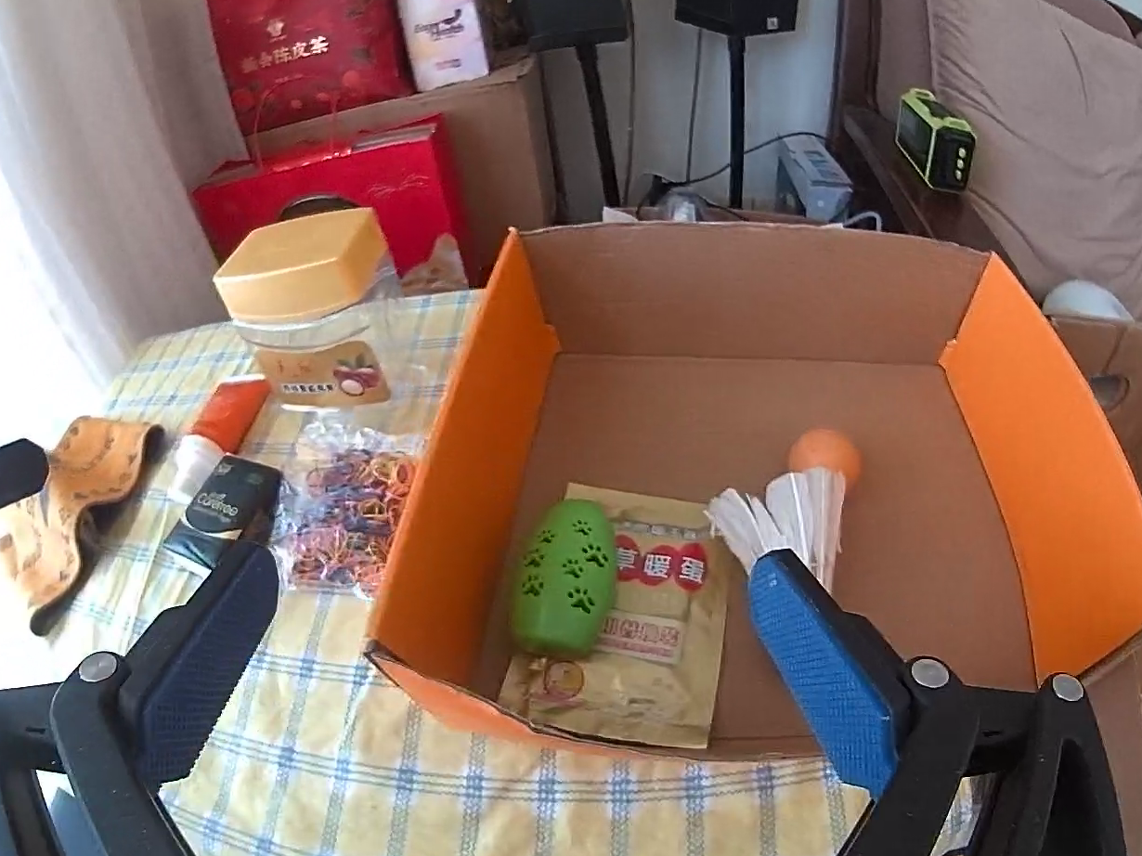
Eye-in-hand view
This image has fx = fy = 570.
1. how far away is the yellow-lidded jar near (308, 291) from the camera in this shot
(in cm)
27.6 cm from the camera.
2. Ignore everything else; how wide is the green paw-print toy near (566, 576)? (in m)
Probably around 0.040 m.
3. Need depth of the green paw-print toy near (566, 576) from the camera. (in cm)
About 22.4 cm.
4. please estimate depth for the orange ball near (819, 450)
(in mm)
About 245 mm from the camera.
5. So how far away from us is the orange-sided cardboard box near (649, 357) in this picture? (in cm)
Depth: 35.7 cm.
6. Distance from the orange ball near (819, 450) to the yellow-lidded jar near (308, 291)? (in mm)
Close to 264 mm.
